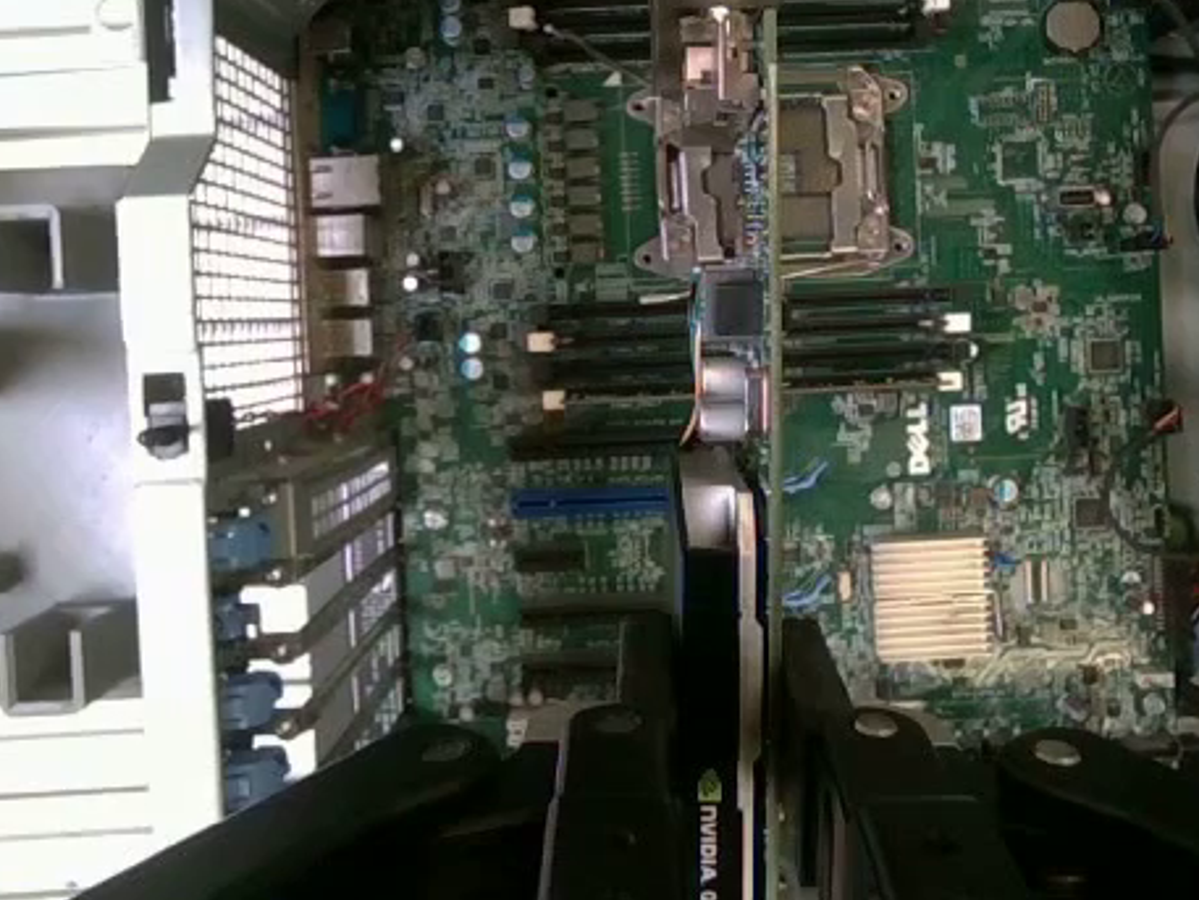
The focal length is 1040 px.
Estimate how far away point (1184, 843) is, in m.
0.09
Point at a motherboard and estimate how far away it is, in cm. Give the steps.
Pixel: (966, 352)
Edge pixels: (373, 357), (1157, 325)
Size in the image = sqrt((1157 - 373)^2 + (357 - 325)^2) = 785 px
True size: about 28.7 cm
Depth = focal length * true size / size in the image = 1040 * 28.7 / 785 = 38.0 cm
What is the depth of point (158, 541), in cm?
23.2
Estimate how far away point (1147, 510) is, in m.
0.38
